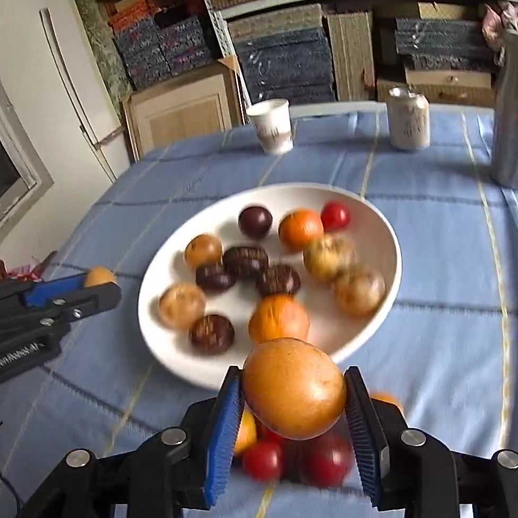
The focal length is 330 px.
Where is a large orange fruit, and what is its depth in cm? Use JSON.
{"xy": [294, 387], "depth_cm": 10.1}
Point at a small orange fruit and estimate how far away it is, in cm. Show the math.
Position in the image: (300, 226)
Edge pixels: (282, 241), (318, 214)
Size in pixels = sqrt((318 - 282)^2 + (241 - 214)^2) = 45 px
Actual size: about 4.5 cm
Depth = focal length * actual size / size in pixels = 330 * 4.5 / 45 = 33.0 cm
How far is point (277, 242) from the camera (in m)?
0.354
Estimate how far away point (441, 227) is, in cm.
33.0
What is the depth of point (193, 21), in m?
1.029
